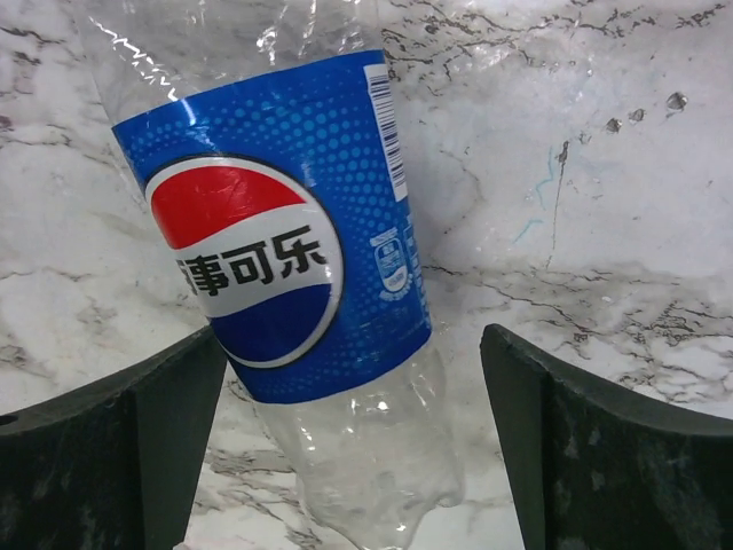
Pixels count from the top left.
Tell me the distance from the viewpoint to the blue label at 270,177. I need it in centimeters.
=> 9.4 centimeters
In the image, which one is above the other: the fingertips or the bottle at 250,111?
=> the bottle at 250,111
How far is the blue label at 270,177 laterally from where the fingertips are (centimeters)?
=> left: 1.5 centimeters
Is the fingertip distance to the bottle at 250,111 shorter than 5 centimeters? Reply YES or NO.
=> NO
